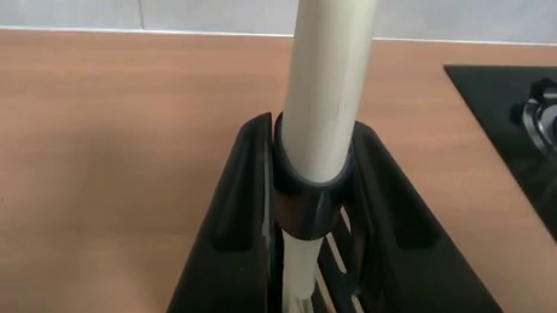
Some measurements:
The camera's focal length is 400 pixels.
- Which one's further back, the surface at (534, 204) or the surface at (59, 172)? Answer in JSON.
- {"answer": "surface at (534, 204)"}
- Checking: how far is the surface at (36, 126) from the surface at (80, 278)? Give it in cm. Answer in JSON.
- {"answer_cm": 19.8}
- Say the depth of the surface at (30, 98). Give it in cm. Answer in JSON.
- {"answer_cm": 46.5}
